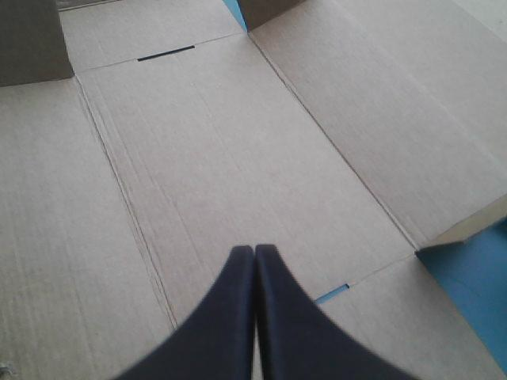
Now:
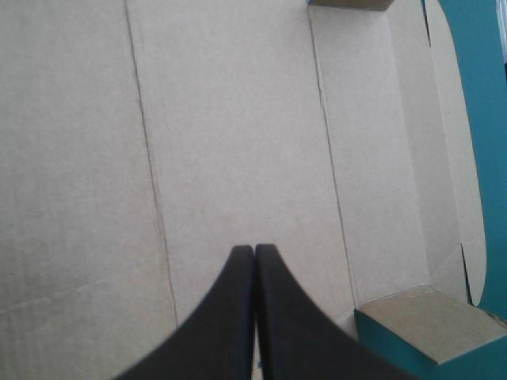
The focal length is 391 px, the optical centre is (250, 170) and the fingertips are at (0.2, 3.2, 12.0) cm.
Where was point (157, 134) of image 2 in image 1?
[122, 166]
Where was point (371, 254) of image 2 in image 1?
[409, 187]
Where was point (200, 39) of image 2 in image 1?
[148, 97]
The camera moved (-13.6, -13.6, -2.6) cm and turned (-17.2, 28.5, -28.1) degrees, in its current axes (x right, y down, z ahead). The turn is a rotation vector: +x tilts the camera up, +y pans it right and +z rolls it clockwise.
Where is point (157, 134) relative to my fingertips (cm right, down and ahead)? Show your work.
In image 1: (122, 166)
Lens distortion: small
Corrected for the turn = (122, 166) rotated by (17.2, -28.5, 28.1) degrees = (-117, -134)
Shift in x = -117 - 157 = -274 px
Pixels from centre = -117 - 250 = -367 px
Depth = (focal length · move right - pixels from centre · move ahead) / shift = (391 · (-13.6) - (-367) · (-2.6)) / (-274) = (-5317.6 - 954.2) / (-274) = -6271.8 / (-274) = 22.9 cm
Right of the camera = (x - centre x) · depth / focal length = (157 - 250) · 22.9 / 391 = -5.4 cm
Down from the camera = (y - centre y) · depth / focal length = (134 - 170) · 22.9 / 391 = -2.1 cm
From the fingertips = (right, down, depth) - fingertips = (-5.4, -2.1, 22.9) - (0.2, 3.2, 12.0) = (-5.6, -5.3, 10.9) cm
Between the fingers? no
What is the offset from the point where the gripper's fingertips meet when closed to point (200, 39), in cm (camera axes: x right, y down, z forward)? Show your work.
In image 1: (148, 97)
Lens distortion: small
Corrected for the turn = (148, 97) rotated by (17.2, -28.5, 28.1) degrees = (-31, -203)
Shift in y = -203 - 39 = -242 px
Pixels from centre = -203 - 170 = -373 px
Depth = (focal length · move down - pixels from centre · move ahead) / shift = (391 · (-13.6) - (-373) · (-2.6)) / (-242) = (-5317.6 - 969.8) / (-242) = -6287.4 / (-242) = 26.0 cm
Right of the camera = (x - centre x) · depth / focal length = (200 - 250) · 26.0 / 391 = -3.3 cm
Down from the camera = (y - centre y) · depth / focal length = (39 - 170) · 26.0 / 391 = -8.7 cm
From the fingertips = (right, down, depth) - fingertips = (-3.3, -8.7, 26.0) - (0.2, 3.2, 12.0) = (-3.5, -11.9, 14.0) cm
Between the fingers? no
